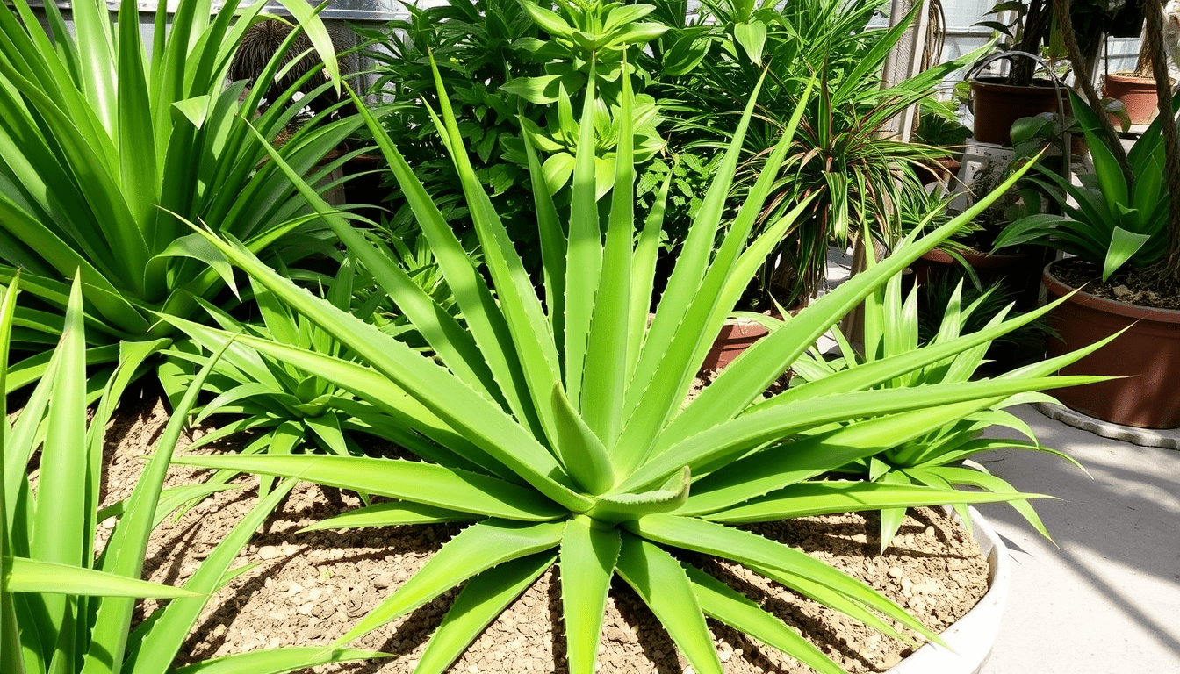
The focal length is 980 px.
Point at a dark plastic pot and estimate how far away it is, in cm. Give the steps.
Pixel: (989, 272)
Edges: (913, 261), (1039, 279)
Span in the image = sqrt((1039 - 913)**2 + (279 - 261)**2) = 127 px
Real span ~ 25.8 cm
Distance from the camera = focal length * real span / span in the image = 980 * 25.8 / 127 = 199.1 cm
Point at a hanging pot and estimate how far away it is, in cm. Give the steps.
Pixel: (1009, 100)
Edges: (974, 113), (1061, 84)
Span in the image = sqrt((1061 - 974)**2 + (113 - 84)**2) = 92 px
Real span ~ 20.5 cm
Distance from the camera = focal length * real span / span in the image = 980 * 20.5 / 92 = 218.4 cm
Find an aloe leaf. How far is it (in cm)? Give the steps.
Pixel: (822, 414)
Edges: (616, 489), (1094, 379)
Span in the image = sqrt((1094 - 616)**2 + (489 - 379)**2) = 490 px
Real span ~ 49.6 cm
Distance from the camera = focal length * real span / span in the image = 980 * 49.6 / 490 = 99.2 cm
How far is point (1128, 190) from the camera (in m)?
1.857
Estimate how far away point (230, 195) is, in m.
1.428
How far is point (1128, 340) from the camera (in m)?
1.772
